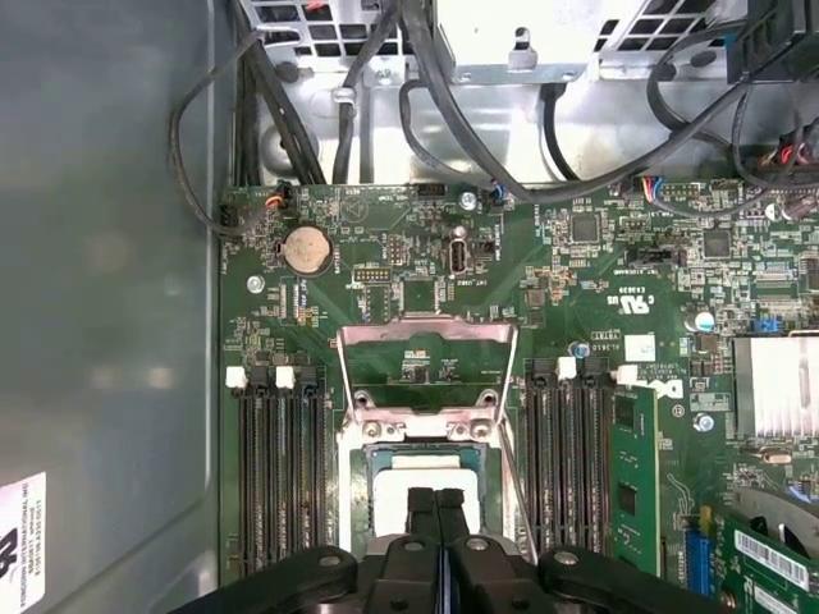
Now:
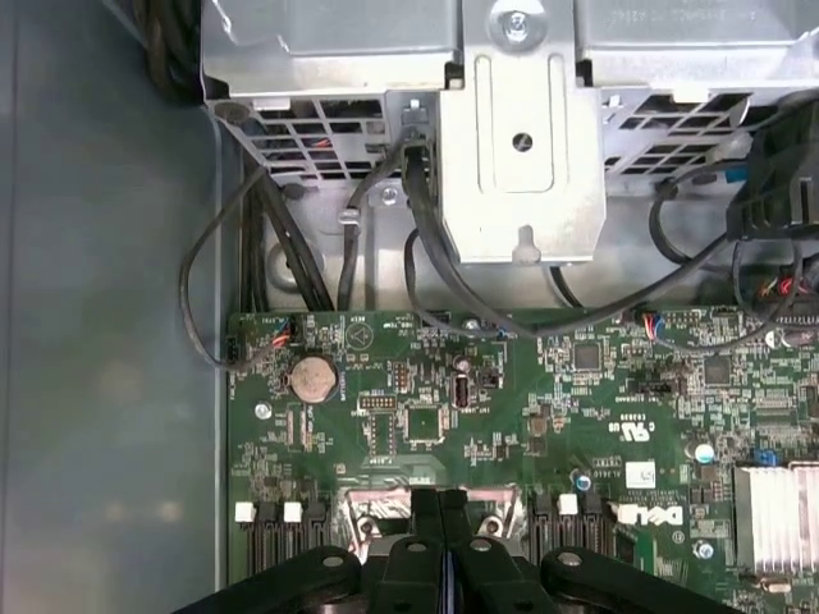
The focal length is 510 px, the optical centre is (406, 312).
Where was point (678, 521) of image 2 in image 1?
[678, 394]
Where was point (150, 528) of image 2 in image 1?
[137, 359]
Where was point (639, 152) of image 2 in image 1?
[637, 12]
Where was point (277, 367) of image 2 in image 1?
[270, 241]
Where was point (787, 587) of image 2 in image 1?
[788, 458]
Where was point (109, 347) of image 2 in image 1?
[95, 146]
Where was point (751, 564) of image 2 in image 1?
[752, 437]
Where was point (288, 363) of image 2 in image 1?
[281, 236]
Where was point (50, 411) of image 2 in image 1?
[31, 169]
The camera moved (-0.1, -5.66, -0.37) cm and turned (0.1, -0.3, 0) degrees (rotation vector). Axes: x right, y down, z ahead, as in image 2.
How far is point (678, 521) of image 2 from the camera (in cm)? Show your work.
Match in image 1: (678, 394)
Lens distortion: small
Without the rotation = (678, 394) rotated by (-0.1, 0.3, 0) degrees = (682, 395)
Disparity in y = 395 − 521 = -126 px
Pixels from centre = 395 − 312 = 83 px
Depth = (focal length × move down − pixels from centre × move ahead) ÷ disparity = (510 × (-5.66) − 83 × (-0.37)) ÷ (-126) = (-2886.6 − (-30.71)) ÷ (-126) = -2855.89 ÷ (-126) = 22.7 cm
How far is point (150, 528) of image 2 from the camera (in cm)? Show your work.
Match in image 1: (137, 359)
Lens distortion: small
Without the rotation = (137, 359) rotated by (-0.1, 0.3, 0) degrees = (140, 360)
Disparity in y = 360 − 528 = -168 px
Pixels from centre = 360 − 312 = 48 px
Depth = (focal length × move down − pixels from centre × move ahead) ÷ disparity = (510 × (-5.66) − 48 × (-0.37)) ÷ (-168) = (-2886.6 − (-17.76)) ÷ (-168) = -2868.84 ÷ (-168) = 17.1 cm
